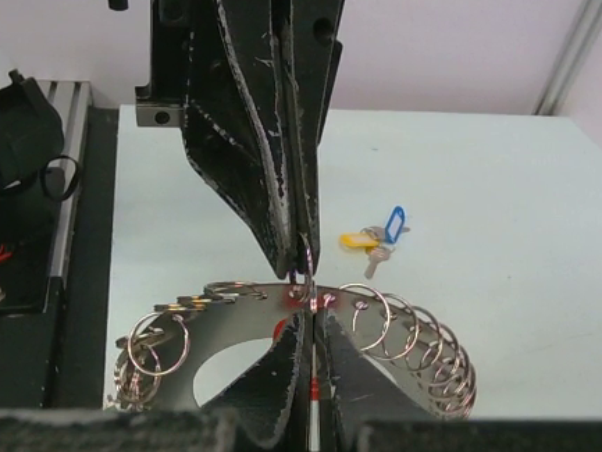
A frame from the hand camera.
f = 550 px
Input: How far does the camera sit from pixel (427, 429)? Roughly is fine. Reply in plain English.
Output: Pixel (427, 429) is at a depth of 3 centimetres.
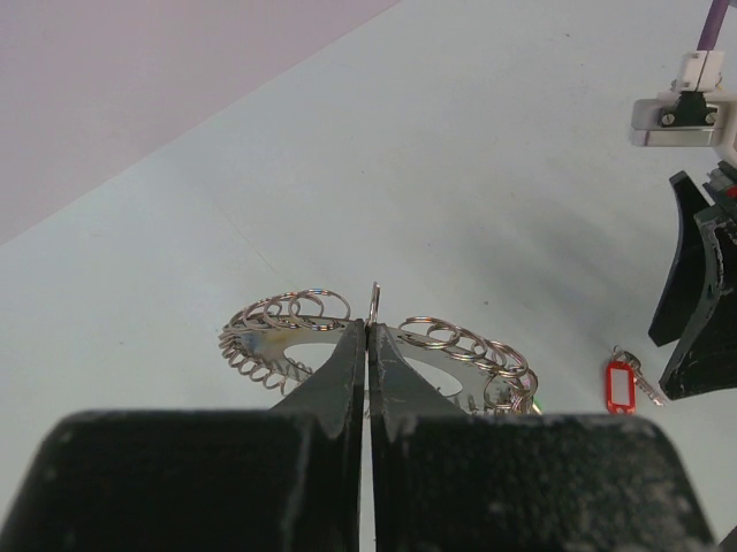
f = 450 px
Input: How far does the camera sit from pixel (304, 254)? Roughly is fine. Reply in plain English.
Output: Pixel (304, 254) is at a depth of 50 centimetres.
